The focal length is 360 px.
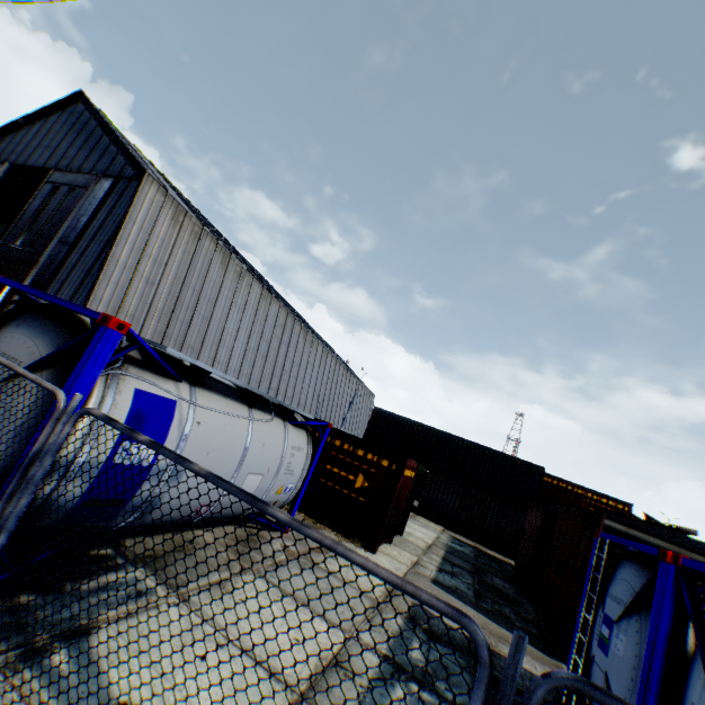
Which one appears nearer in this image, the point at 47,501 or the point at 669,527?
the point at 47,501

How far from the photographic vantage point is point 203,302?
2293 centimetres

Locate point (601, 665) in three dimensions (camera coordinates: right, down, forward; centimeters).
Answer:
(368, 462, 529)

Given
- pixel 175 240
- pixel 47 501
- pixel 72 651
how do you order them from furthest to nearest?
pixel 175 240 → pixel 47 501 → pixel 72 651

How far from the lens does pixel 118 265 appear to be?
17571mm

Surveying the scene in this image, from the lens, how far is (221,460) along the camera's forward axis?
248 inches

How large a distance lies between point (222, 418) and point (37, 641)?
335 centimetres

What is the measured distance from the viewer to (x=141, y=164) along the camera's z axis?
1950 centimetres

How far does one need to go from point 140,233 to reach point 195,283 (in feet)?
14.1

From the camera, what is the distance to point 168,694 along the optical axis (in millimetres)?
3370

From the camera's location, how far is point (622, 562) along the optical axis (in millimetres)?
6056

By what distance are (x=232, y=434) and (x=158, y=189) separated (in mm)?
18402

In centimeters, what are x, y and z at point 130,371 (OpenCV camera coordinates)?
(-286, 24, 465)

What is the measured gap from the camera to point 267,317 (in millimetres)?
29560

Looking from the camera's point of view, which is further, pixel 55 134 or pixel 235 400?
pixel 55 134

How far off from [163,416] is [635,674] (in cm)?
707

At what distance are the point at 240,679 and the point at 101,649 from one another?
1439mm

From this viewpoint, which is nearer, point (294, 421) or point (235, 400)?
point (235, 400)

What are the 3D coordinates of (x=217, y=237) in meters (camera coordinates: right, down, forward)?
(-9.73, -8.31, 26.10)

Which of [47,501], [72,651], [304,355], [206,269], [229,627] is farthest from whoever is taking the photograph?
[304,355]

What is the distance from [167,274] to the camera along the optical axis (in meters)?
20.2

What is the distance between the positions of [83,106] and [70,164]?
5.43 metres

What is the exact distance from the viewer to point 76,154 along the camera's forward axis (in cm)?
2239
